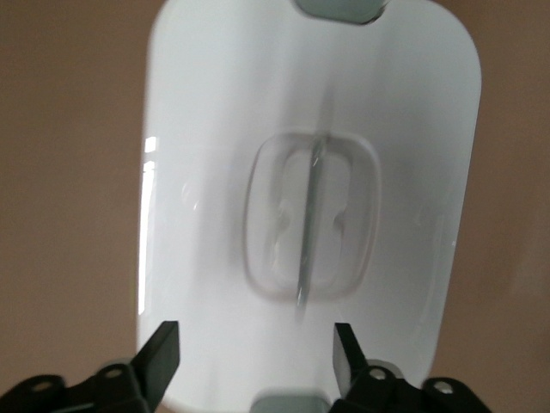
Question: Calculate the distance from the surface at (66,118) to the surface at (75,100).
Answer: About 2.1 cm.

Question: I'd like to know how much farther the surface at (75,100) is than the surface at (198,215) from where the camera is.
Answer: 8.2 cm, approximately.

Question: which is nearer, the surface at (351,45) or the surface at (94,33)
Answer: The surface at (351,45) is nearer the lens.

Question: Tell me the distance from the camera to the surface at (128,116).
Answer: About 35.2 cm.

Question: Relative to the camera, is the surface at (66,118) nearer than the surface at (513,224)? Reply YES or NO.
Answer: YES

